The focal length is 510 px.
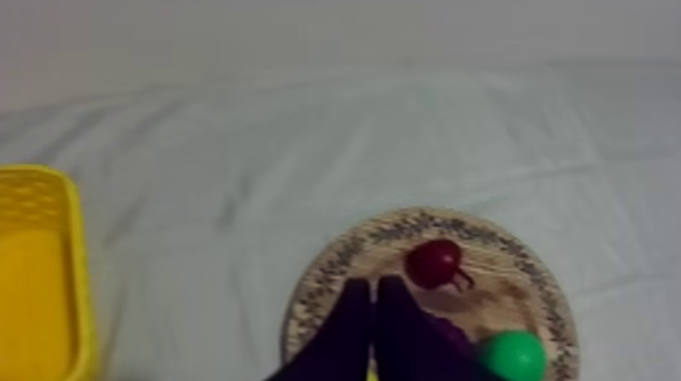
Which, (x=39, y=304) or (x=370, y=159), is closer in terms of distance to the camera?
(x=39, y=304)

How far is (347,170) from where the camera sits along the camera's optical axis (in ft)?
1.965

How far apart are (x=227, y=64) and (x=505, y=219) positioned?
1.316 ft

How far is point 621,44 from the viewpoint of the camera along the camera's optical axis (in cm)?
79.2

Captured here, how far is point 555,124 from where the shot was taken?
710 millimetres

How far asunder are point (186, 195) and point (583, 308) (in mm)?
491

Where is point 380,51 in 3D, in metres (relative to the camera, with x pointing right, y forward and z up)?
(0.054, 0.671, 0.191)

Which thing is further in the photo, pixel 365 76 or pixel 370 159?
pixel 365 76

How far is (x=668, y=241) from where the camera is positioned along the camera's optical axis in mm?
636

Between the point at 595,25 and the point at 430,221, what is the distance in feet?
1.561

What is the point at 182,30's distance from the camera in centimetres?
55.2

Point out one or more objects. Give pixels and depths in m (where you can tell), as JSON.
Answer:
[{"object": "pear", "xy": [512, 360], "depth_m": 0.453}, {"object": "board", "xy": [327, 282]}, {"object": "basket", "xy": [0, 290], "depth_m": 0.439}]

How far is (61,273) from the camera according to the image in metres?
0.466

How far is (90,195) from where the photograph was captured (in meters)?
0.521

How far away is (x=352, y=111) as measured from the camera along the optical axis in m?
0.649

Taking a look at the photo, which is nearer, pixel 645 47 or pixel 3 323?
pixel 3 323

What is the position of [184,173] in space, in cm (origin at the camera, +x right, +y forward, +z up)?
(-17.9, 55.9, 1.9)

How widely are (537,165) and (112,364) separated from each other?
0.580 meters
